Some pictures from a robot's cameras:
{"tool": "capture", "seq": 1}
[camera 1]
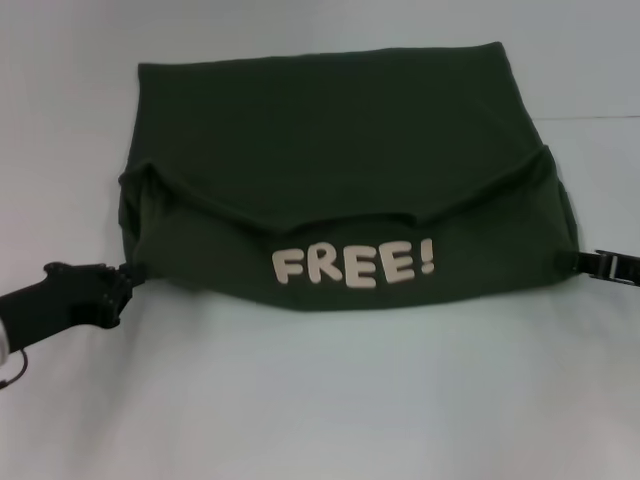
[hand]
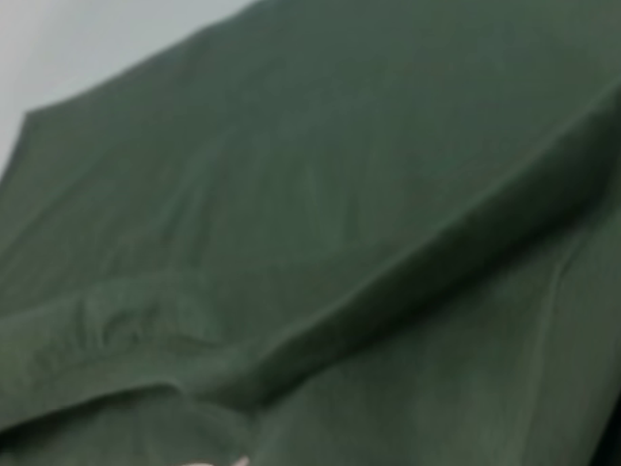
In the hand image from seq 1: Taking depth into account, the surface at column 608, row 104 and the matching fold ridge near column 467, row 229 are 7.3 cm apart.
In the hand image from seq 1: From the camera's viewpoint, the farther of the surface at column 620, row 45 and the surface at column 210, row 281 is the surface at column 210, row 281.
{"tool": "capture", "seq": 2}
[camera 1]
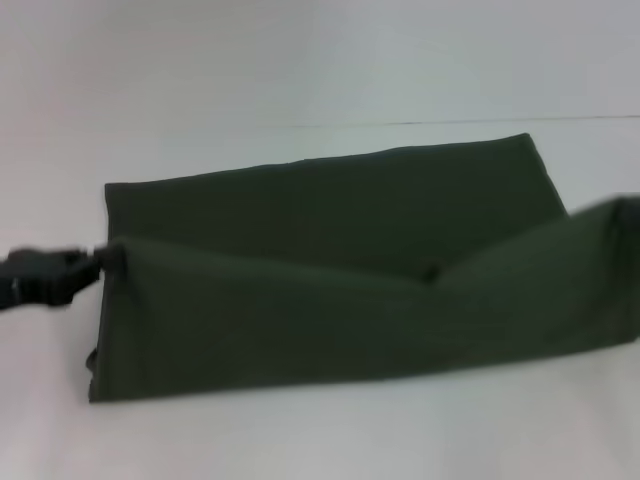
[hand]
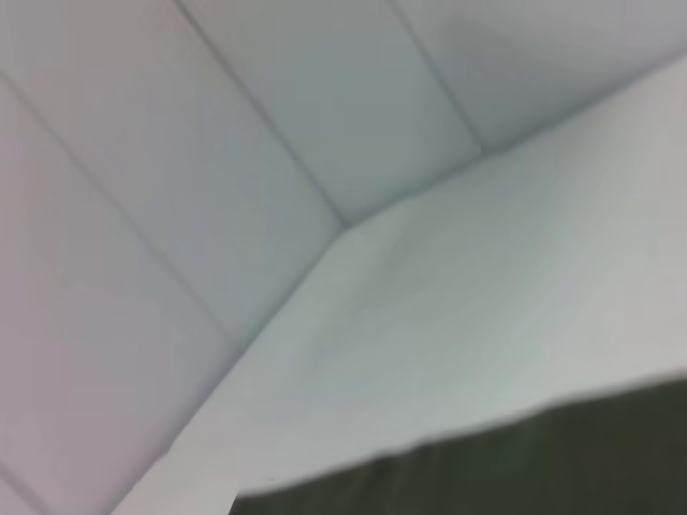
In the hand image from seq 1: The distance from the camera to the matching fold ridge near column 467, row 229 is 31.5 cm.
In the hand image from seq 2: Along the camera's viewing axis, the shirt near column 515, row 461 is 44.4 cm out.
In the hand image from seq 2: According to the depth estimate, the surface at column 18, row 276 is 91.9 cm from the camera.
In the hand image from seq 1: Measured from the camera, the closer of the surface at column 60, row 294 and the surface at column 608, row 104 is the surface at column 608, row 104.
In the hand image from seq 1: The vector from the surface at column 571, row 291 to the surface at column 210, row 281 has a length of 17.7 cm.
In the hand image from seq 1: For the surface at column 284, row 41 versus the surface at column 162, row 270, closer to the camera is the surface at column 162, row 270.
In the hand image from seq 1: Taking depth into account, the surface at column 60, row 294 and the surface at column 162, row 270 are 8.2 cm apart.
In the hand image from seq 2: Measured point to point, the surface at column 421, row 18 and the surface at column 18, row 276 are 71.4 cm apart.
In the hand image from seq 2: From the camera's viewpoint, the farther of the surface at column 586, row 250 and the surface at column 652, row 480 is the surface at column 586, row 250.
